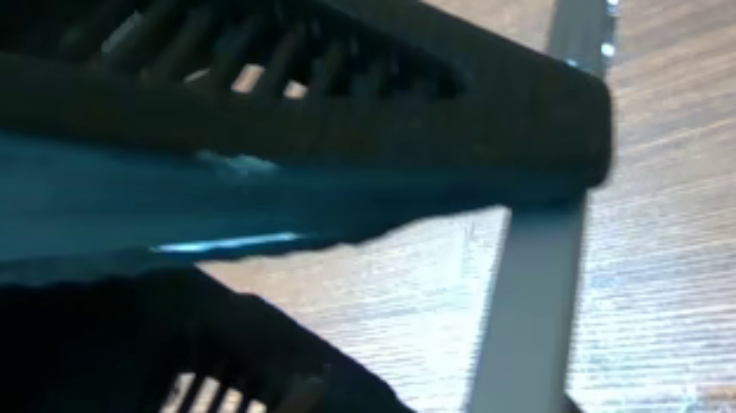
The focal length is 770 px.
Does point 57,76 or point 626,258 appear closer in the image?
point 57,76

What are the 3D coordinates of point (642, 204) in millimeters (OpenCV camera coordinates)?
(106, -1, 289)

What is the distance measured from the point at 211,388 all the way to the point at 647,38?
9.84 inches

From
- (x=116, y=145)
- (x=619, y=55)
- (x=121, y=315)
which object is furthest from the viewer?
(x=619, y=55)

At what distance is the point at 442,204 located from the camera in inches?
2.58

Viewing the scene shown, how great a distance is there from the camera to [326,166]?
0.061 meters

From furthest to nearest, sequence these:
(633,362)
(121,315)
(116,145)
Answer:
(633,362)
(121,315)
(116,145)

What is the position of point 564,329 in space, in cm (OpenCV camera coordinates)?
(1.7, 1.0, 6.5)

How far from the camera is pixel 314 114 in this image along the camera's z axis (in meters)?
0.063

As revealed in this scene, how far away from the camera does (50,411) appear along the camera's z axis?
0.132m

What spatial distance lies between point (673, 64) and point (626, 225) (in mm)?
71

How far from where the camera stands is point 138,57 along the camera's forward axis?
73 mm

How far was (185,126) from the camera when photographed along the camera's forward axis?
59mm

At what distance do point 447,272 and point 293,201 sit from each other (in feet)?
0.979

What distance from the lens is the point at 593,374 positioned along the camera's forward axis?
27.9 centimetres

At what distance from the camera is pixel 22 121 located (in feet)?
0.177

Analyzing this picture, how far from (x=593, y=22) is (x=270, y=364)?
83mm

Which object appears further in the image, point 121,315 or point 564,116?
point 121,315

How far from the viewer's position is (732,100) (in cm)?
27.7

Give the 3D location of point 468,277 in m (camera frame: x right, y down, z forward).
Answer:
(0.045, 0.031, 0.343)

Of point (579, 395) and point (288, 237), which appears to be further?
point (579, 395)

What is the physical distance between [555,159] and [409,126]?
1.4 centimetres
